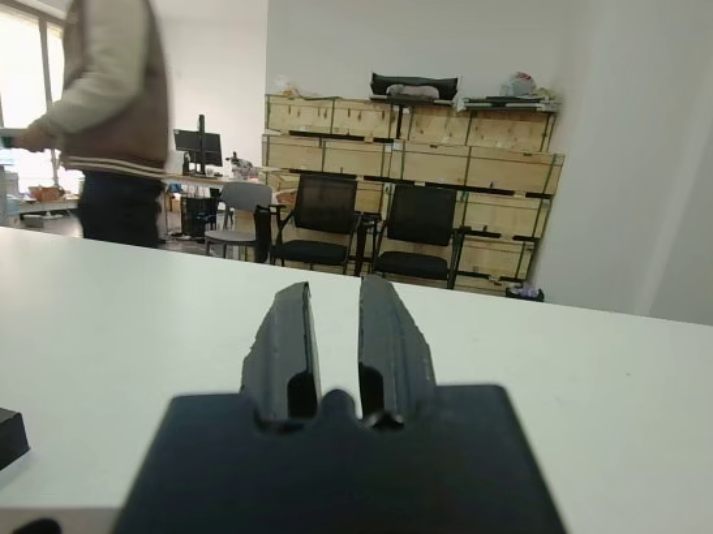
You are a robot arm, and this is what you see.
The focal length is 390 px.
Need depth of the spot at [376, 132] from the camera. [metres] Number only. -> 3.90
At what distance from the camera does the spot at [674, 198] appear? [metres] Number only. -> 2.92
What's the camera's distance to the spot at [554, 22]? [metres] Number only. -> 3.57
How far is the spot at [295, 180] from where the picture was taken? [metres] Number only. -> 4.16
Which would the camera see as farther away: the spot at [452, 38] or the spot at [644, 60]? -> spot at [452, 38]
